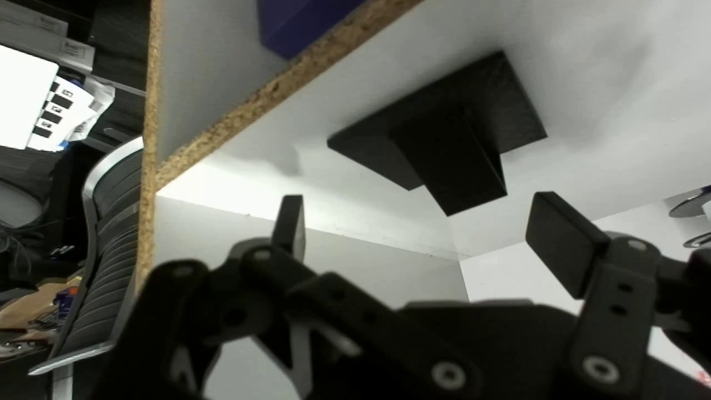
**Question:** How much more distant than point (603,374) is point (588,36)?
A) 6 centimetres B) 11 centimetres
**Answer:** A

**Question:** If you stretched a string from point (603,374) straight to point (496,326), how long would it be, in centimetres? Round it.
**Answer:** 2 centimetres

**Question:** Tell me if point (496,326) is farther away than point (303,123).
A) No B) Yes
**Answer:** A

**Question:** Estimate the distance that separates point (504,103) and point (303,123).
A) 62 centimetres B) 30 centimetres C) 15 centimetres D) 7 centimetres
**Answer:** D

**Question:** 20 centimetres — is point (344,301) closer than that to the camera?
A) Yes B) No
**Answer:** A

